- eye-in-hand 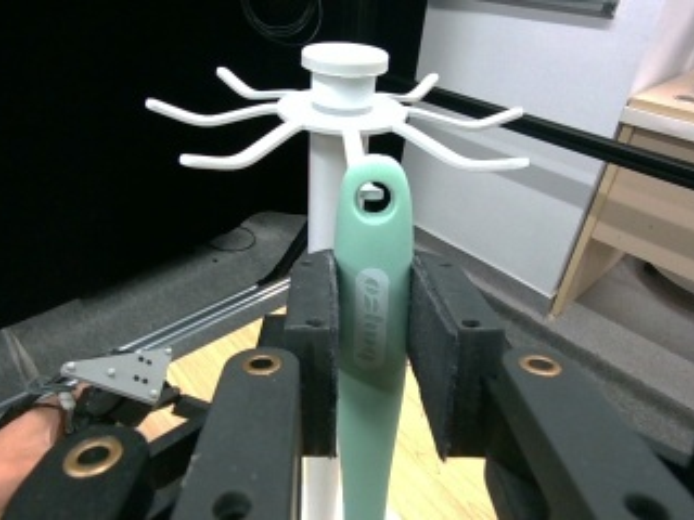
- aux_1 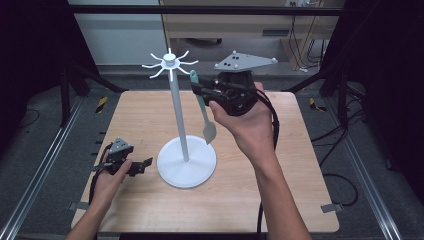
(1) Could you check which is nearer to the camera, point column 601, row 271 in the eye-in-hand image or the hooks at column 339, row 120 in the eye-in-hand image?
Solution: the hooks at column 339, row 120 in the eye-in-hand image
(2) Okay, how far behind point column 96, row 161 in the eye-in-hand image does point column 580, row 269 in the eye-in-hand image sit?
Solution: around 0.8 ft
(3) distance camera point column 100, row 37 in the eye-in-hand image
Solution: around 3.9 ft
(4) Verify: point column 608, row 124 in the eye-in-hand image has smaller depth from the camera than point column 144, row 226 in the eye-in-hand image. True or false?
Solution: true
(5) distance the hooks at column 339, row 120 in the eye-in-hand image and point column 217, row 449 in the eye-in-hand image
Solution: around 0.3 ft
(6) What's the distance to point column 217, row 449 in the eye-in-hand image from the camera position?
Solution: around 0.2 ft
